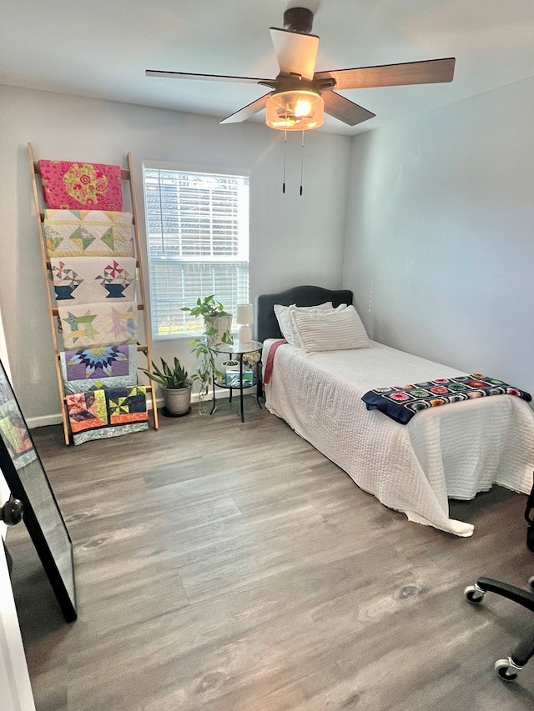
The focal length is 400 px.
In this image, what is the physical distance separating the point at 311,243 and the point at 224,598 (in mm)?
3149

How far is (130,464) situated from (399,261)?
8.88 feet

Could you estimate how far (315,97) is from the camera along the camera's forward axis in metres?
1.73

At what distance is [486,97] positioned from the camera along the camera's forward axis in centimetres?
259

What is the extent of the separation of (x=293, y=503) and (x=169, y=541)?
0.73m

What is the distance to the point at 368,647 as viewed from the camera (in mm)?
1529

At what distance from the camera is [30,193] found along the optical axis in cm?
284

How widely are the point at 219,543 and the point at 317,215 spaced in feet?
10.1

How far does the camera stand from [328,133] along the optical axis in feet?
12.2

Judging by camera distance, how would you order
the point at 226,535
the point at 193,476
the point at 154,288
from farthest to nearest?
the point at 154,288
the point at 193,476
the point at 226,535

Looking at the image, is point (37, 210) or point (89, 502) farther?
point (37, 210)

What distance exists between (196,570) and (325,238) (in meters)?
3.18

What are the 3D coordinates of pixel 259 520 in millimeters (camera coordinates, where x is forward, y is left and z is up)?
(2197, 44, -910)

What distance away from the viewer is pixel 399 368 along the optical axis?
113 inches

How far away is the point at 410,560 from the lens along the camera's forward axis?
1938 millimetres

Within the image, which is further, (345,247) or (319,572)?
(345,247)

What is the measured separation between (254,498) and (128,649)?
1018 millimetres

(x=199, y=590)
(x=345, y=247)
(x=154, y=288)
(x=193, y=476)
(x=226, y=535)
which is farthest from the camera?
(x=345, y=247)

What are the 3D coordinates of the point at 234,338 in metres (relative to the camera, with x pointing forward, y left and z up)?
(3.68, 0.30, 0.15)

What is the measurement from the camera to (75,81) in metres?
2.53

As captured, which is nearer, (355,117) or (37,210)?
(355,117)

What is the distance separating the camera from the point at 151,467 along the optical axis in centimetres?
270

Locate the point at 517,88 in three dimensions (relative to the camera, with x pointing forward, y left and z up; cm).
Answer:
(242, -152, 162)
